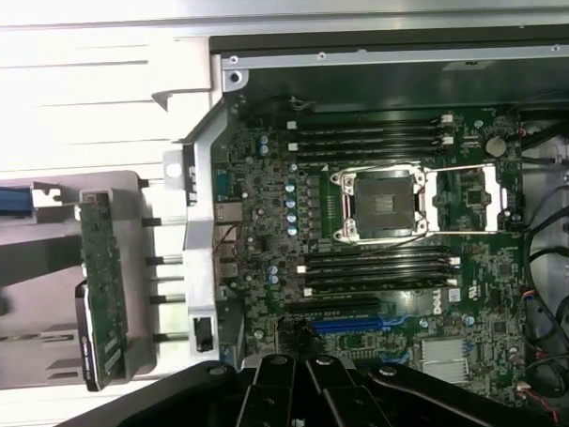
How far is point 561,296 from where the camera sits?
1.289 ft

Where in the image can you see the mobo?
[260, 226]

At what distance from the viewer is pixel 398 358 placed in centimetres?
36.6

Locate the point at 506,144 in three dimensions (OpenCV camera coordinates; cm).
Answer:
(22.0, -6.9, 36.9)

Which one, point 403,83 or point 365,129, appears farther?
point 365,129

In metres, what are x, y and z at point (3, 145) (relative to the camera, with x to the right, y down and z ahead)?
(-0.285, -0.069, 0.366)

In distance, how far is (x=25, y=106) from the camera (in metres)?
0.37

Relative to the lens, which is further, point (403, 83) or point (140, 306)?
point (140, 306)

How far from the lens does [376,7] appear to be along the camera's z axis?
0.38 metres

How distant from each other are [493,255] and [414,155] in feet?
0.42

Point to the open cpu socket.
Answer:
(381, 205)

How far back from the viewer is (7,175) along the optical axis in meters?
0.36

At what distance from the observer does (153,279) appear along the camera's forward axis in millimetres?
375

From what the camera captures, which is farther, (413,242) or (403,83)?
(413,242)

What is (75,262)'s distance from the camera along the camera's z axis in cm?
35.6

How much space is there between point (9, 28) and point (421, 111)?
416mm

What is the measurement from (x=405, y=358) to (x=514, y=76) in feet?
0.86

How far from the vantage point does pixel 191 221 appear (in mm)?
221
